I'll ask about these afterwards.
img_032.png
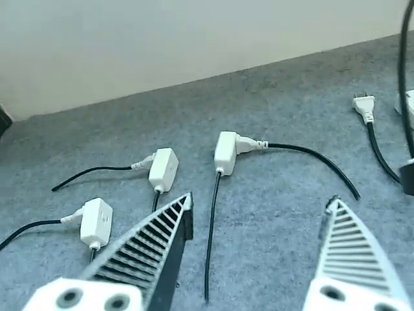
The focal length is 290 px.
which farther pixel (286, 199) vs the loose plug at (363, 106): loose plug at (363, 106)
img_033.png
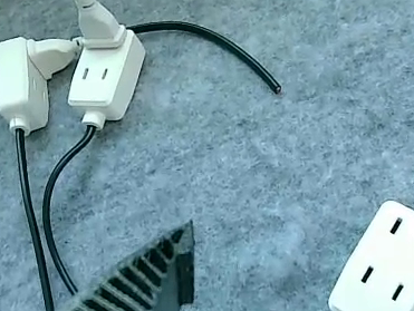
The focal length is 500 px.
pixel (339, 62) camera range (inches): 10
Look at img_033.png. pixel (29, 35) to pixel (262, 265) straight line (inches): 9
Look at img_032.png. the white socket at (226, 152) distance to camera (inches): 13
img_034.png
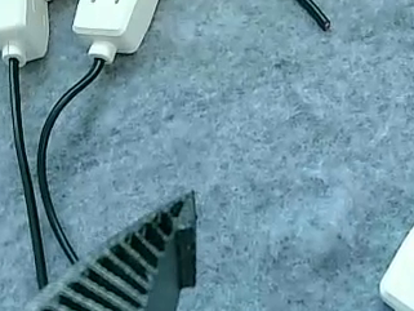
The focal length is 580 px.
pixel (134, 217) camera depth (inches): 9
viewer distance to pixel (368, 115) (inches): 9
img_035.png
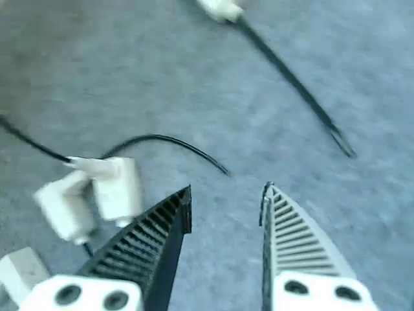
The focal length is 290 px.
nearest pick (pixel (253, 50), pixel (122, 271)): pixel (122, 271)
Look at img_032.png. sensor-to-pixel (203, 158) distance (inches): 15
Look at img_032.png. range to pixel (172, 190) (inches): 14
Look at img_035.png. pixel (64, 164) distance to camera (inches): 11
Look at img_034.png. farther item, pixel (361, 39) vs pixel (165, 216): pixel (361, 39)
